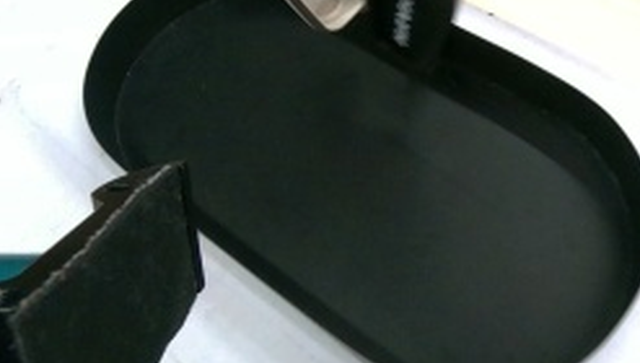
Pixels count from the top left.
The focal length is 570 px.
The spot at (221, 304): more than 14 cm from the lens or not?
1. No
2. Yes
2. Yes
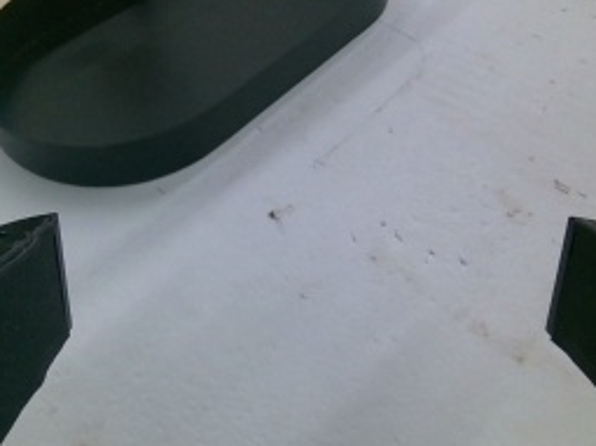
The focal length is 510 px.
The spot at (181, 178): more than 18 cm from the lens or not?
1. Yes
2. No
1. Yes
